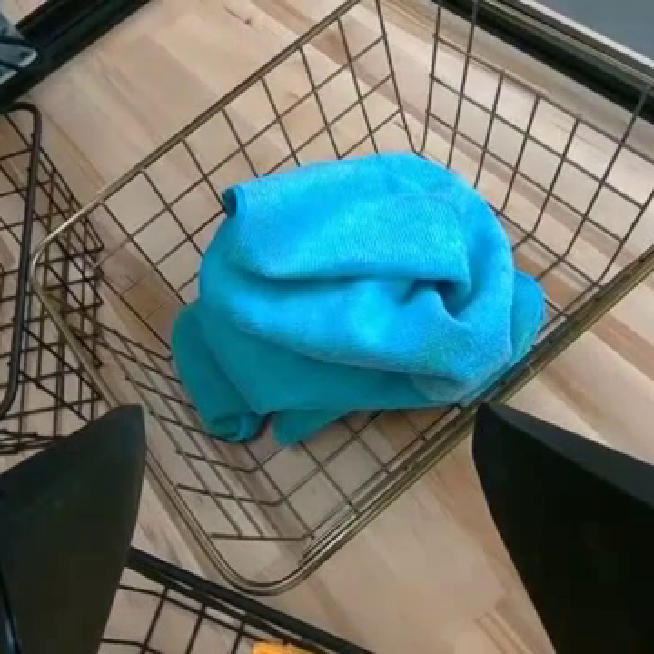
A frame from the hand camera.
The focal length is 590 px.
Please estimate the fingertips' distance from the basket at [398, 79]. Report lengths in inches. Number only.
17.0
gripper has to go left to reach the turquoise towel at [369, 309]? Yes or no?
No.
How far away along the pointing direction is the turquoise towel at [369, 309] from the gripper fingertips? Report lengths in inches. Number only.
7.1
